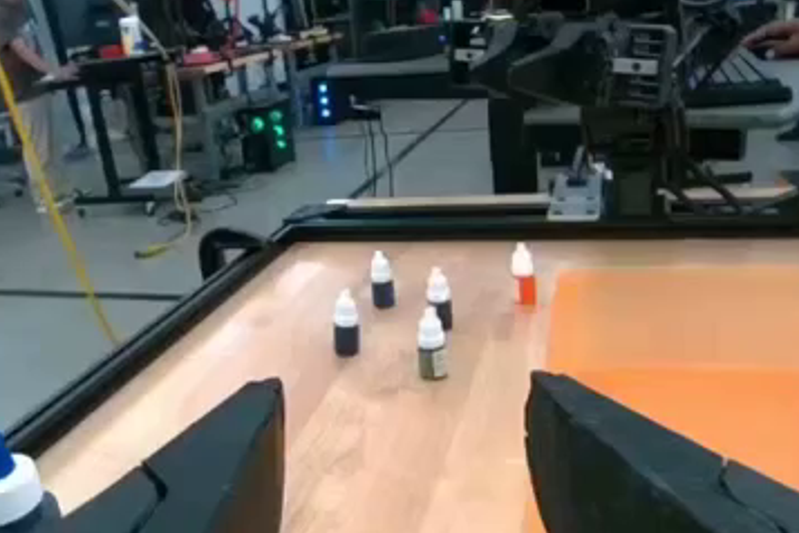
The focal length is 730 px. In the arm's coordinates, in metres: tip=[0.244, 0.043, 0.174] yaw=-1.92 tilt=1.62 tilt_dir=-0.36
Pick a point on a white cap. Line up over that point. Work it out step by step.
White cap: at (428, 328)
Going straight down, the gripper lands: below the picture
Error right in the picture ≈ 0.041 m
Error up in the picture ≈ 0.363 m
Picture right, in the arm's axes = (cos(yaw), sin(yaw)) = (cos(-1.92), sin(-1.92)) = (-0.342, -0.940)
Picture up, in the arm's axes = (-sin(yaw), cos(yaw)) = (0.940, -0.342)
Move = error right * picture right + error up * picture up = 0.041 * (-0.342, -0.940) + 0.363 * (0.940, -0.342) = (0.327, -0.163) m
Target = tip + move = (0.244, 0.043) + (0.327, -0.163) = (0.571, -0.120) m
Length of the move = sqrt(0.327^2 + (-0.163)^2) = 0.365 m
Lined up to begin with (within 0.02 m)? 0.365 >= 0.02, so no
